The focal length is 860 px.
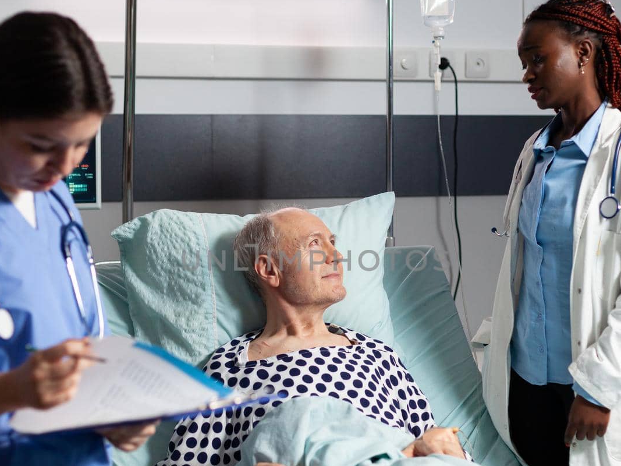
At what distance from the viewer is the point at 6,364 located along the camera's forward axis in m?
0.98

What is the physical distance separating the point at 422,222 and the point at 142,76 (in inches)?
41.9

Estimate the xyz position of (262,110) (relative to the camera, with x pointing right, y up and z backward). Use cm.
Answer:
(-16, 40, -281)

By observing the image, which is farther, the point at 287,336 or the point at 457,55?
the point at 457,55

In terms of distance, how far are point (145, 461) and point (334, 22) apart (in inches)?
63.2

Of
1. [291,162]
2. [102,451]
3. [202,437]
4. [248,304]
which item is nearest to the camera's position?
[102,451]

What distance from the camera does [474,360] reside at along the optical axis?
2.19 m

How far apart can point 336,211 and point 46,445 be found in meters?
1.34

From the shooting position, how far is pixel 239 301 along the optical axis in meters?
2.06

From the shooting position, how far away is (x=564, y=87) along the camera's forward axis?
71.7 inches

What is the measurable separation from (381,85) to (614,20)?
1142 mm

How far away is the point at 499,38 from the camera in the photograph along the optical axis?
2.96 m

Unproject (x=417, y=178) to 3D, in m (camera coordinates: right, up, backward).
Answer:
(0.37, 0.19, -2.96)

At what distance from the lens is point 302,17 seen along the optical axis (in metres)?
2.81

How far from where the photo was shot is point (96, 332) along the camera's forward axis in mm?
1135

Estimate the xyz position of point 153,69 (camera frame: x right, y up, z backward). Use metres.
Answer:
(-0.49, 0.51, -2.70)

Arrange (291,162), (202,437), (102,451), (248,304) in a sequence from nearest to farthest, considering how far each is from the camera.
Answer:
(102,451) → (202,437) → (248,304) → (291,162)

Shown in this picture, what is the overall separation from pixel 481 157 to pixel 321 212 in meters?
0.98

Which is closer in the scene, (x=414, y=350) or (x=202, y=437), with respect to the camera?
(x=202, y=437)

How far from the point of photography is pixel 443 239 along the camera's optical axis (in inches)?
118

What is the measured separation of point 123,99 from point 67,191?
150cm

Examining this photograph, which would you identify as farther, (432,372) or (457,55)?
(457,55)

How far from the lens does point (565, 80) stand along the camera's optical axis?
1814 millimetres
